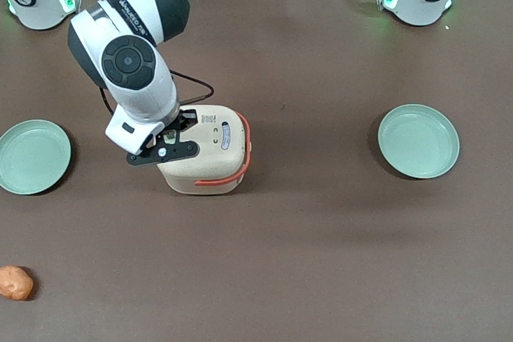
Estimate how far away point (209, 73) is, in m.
1.239
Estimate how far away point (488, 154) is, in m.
1.143
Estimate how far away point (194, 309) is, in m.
1.025
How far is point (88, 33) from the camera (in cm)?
60.9
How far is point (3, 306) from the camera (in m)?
1.032
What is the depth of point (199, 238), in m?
1.080
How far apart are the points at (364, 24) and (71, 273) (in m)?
1.008
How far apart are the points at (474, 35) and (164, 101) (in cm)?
102.5
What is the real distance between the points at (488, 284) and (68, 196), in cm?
99.5
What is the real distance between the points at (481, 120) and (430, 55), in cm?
21.6
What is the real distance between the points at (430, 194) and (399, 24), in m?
0.495
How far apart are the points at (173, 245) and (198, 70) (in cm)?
47.0
